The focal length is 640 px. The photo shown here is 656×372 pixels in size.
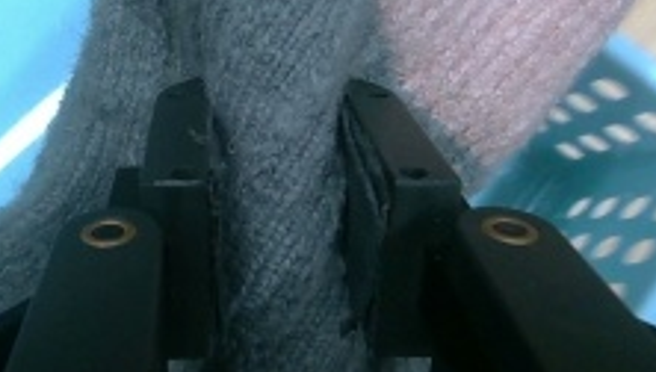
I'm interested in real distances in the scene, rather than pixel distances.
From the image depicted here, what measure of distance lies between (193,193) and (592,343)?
0.144 feet

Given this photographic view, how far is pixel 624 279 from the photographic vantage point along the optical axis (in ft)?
0.637

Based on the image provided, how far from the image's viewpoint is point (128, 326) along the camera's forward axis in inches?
2.33

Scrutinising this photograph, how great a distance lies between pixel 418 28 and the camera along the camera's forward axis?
0.117m

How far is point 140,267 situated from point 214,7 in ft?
0.150

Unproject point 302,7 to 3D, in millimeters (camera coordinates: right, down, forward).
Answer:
(-4, -27, 97)

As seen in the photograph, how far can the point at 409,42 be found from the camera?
11.6 cm

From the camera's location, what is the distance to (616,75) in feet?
0.607

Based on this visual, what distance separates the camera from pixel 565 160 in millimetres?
243

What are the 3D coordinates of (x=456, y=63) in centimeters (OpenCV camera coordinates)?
(2.3, -2.3, 12.4)

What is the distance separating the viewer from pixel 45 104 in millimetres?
244

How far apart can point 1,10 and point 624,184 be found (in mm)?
240

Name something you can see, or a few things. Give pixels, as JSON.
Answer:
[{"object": "glove", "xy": [270, 42]}]

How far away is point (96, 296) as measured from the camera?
0.204 ft
